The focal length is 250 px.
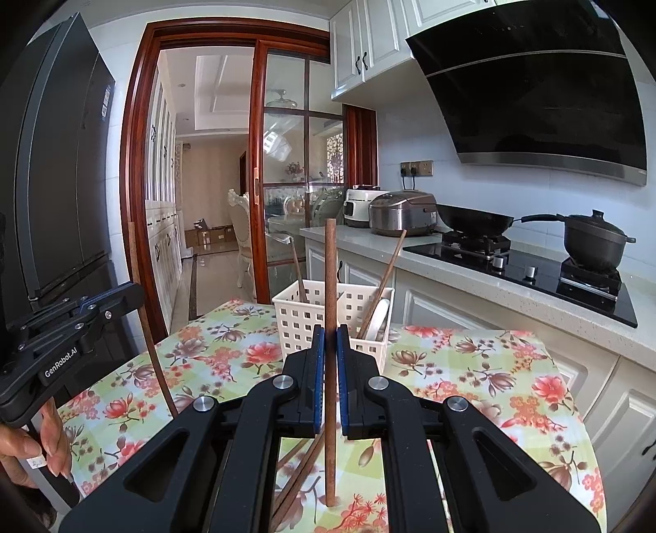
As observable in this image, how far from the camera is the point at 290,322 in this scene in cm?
32.7

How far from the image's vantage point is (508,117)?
2.105 ft

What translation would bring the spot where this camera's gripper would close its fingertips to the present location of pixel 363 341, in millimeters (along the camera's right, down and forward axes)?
(40, 48, 168)

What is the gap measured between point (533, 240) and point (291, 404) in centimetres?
117.3

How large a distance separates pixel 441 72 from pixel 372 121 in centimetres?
89.0

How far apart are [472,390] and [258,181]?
1432mm

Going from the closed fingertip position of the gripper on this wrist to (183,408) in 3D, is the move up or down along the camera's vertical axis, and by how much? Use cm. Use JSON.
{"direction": "down", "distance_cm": 16.8}

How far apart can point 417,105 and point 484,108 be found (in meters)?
0.627

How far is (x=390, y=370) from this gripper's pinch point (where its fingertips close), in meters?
0.312

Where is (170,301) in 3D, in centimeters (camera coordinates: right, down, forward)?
(-149.3, 28.8, 202.5)

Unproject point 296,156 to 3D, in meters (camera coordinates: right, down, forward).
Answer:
(-0.217, -0.745, 1.513)

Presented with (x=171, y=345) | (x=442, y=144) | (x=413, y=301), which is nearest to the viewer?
(x=171, y=345)

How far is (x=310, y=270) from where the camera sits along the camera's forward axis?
4.828 feet

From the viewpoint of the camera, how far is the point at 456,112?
0.819 m

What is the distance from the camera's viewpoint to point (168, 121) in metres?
2.094

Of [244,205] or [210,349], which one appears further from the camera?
[244,205]

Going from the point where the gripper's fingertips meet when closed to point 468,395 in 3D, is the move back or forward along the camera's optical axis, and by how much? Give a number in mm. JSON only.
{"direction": "forward", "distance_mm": 183}

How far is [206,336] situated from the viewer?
1.633 ft

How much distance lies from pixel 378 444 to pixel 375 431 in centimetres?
25.4

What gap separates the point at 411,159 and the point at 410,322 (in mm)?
1036

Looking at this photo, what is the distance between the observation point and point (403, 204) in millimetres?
1072

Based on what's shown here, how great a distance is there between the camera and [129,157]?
93.2cm

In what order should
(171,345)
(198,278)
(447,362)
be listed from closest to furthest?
(447,362), (171,345), (198,278)

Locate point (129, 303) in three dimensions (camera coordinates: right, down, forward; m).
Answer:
(-0.143, 0.023, 0.139)

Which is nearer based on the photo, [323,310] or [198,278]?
[323,310]

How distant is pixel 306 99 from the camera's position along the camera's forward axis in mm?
1413

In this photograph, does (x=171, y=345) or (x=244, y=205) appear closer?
(x=171, y=345)
